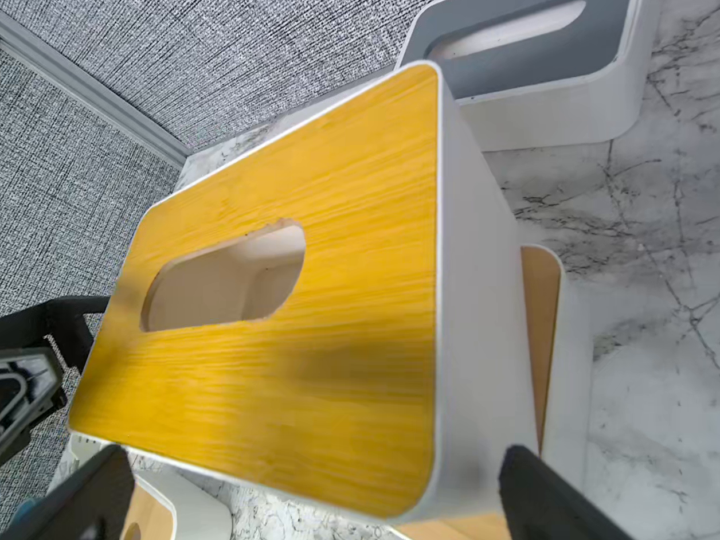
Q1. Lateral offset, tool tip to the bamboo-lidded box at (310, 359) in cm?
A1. Left by 0.3 centimetres.

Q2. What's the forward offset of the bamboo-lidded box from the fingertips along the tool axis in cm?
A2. 1.9 centimetres.

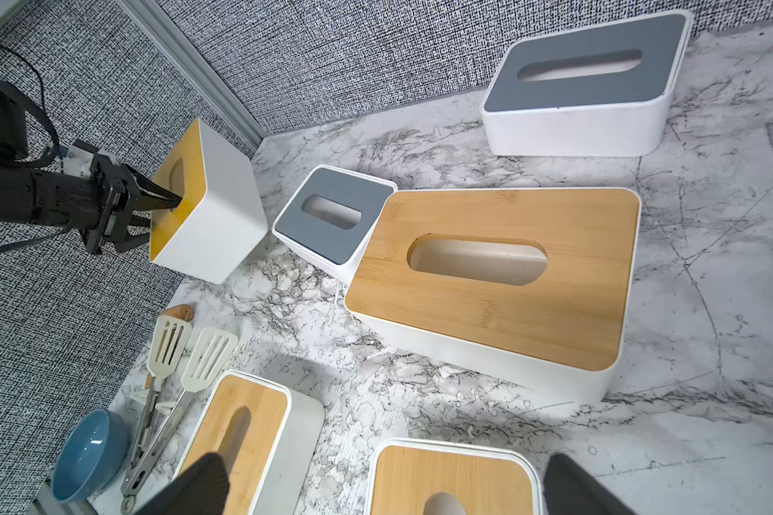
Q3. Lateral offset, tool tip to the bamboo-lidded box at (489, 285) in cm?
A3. Right by 7.4 centimetres.

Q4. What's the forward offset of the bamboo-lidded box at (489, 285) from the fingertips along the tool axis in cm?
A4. 15.9 centimetres.

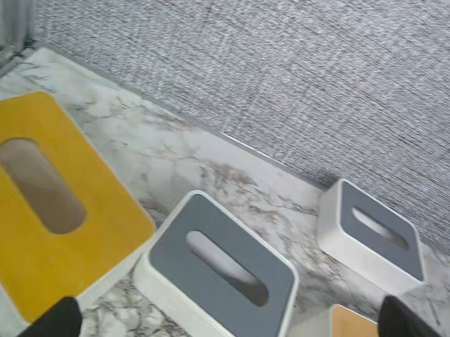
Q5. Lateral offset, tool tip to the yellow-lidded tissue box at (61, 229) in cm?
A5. Left by 14.7 centimetres.

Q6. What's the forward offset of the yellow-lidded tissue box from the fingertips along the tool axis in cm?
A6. 15.0 centimetres.

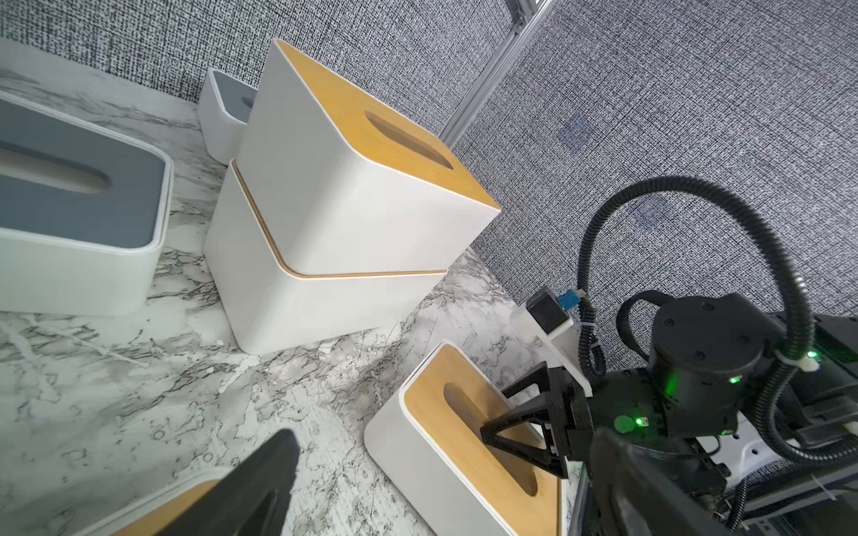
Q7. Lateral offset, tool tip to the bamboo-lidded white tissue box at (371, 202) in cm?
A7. Left by 4.3 centimetres.

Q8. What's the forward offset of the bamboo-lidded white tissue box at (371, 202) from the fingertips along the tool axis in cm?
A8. 12.9 centimetres.

